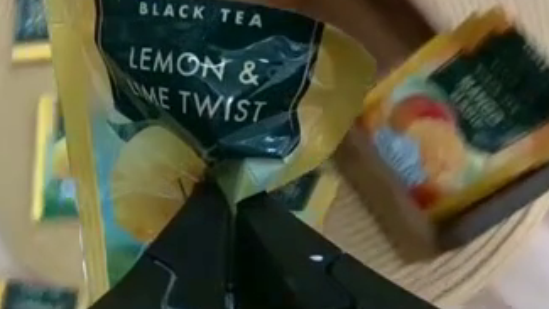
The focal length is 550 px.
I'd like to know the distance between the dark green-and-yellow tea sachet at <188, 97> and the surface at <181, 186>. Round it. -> The distance is about 0.02 m.
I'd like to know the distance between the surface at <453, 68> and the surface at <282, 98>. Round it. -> The distance is about 0.17 m.
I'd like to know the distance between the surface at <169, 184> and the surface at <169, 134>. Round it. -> The distance is about 0.01 m.
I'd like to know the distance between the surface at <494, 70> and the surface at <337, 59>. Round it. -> The distance is about 0.17 m.
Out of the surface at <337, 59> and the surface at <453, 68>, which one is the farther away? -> Farther: the surface at <453, 68>
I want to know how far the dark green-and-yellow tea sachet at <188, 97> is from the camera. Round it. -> Depth: 0.10 m.
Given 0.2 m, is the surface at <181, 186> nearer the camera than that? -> Yes
